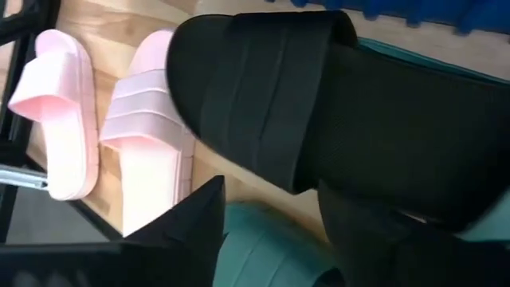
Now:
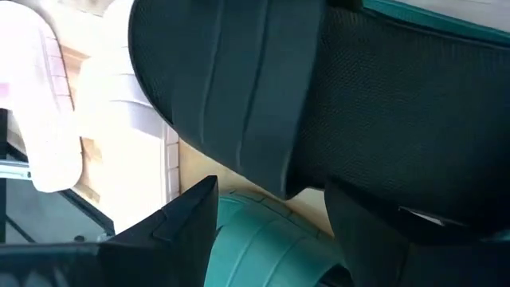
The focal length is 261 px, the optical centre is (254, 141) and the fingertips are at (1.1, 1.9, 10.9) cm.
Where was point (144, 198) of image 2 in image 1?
[156, 206]
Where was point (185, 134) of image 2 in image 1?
[209, 138]
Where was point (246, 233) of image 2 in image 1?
[250, 239]
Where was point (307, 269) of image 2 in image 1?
[305, 271]
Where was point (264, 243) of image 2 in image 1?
[267, 248]
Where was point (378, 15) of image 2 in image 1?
[372, 51]
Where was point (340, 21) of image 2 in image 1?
[341, 55]
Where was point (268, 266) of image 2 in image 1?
[270, 269]
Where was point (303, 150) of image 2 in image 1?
[308, 155]
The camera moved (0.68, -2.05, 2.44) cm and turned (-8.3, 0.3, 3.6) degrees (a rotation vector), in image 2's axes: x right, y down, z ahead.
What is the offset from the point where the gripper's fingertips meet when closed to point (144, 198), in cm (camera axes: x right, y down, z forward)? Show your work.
Same point in image 1: (156, 206)
Lens distortion: small
With the camera's turn undone = (156, 206) rotated by (8.3, -0.3, -3.6) degrees = (160, 173)
Parallax in y = 173 - 198 = -25 px
Pixels from centre = 173 - 141 = 32 px
Depth = (focal length × move down - pixels from centre × move ahead) / parallax = (261 × (-2.05) - 32 × 2.44) / (-25) = (-535.05 - 78.08) / (-25) = -613.13 / (-25) = 24.5 cm
Right of the camera = (x - centre x) × depth / focal length = (144 - 254) × 24.5 / 261 = -10.3 cm
Down from the camera = (y - centre y) × depth / focal length = (198 - 141) × 24.5 / 261 = 5.4 cm
Offset = (right, down, depth) - fingertips = (-10.3, 5.4, 24.5) - (1.1, 1.9, 10.9) = (-11.4, 3.5, 13.6) cm
Between the fingers? no
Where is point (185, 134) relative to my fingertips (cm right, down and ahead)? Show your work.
Same point in image 1: (209, 138)
Lens distortion: small
With the camera's turn undone = (209, 138) rotated by (8.3, -0.3, -3.6) degrees = (206, 103)
Parallax in y = 103 - 134 = -31 px
Pixels from centre = 103 - 141 = -38 px
Depth = (focal length × move down - pixels from centre × move ahead) / parallax = (261 × (-2.05) - (-38) × 2.44) / (-31) = (-535.05 - (-92.72)) / (-31) = -442.33 / (-31) = 14.3 cm
Right of the camera = (x - centre x) × depth / focal length = (185 - 254) × 14.3 / 261 = -3.8 cm
Down from the camera = (y - centre y) × depth / focal length = (134 - 141) × 14.3 / 261 = -0.4 cm
Offset = (right, down, depth) - fingertips = (-3.8, -0.4, 14.3) - (1.1, 1.9, 10.9) = (-4.9, -2.3, 3.4) cm
Between the fingers? no
